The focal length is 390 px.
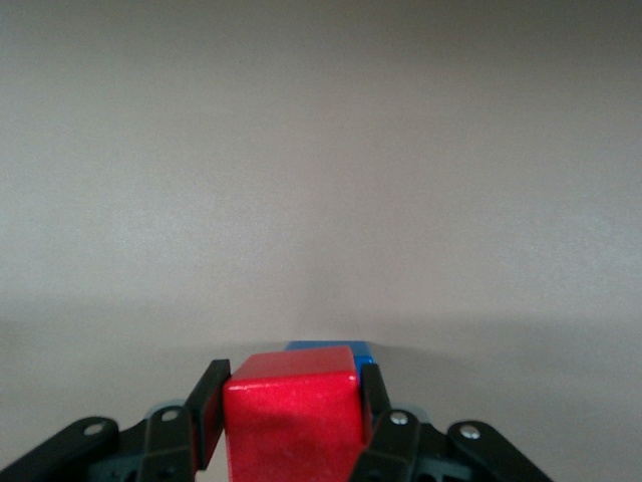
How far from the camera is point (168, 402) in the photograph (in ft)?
0.794

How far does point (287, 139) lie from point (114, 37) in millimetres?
143

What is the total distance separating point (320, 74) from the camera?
255 millimetres

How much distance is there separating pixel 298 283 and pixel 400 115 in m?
0.126

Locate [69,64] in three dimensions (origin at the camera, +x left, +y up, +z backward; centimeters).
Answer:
(17.6, 12.4, -26.7)

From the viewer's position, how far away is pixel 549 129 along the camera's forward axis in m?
0.243

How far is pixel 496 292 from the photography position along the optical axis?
0.775 feet

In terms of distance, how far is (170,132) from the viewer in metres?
0.258

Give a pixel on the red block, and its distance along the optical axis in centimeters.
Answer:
(292, 417), 14.2 centimeters

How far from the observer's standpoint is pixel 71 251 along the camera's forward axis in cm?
25.5

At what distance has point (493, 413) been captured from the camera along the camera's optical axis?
23.0 centimetres

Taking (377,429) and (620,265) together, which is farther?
(620,265)

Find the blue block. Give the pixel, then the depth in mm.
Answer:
[364, 351], 225 mm

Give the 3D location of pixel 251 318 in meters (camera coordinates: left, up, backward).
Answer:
(0.045, -0.048, -0.244)

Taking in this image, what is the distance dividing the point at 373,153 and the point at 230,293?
0.128 metres

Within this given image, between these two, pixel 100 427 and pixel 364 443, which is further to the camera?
pixel 364 443

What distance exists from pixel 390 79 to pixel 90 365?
0.267 m

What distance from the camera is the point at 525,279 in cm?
23.6

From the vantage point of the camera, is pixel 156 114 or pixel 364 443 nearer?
pixel 364 443
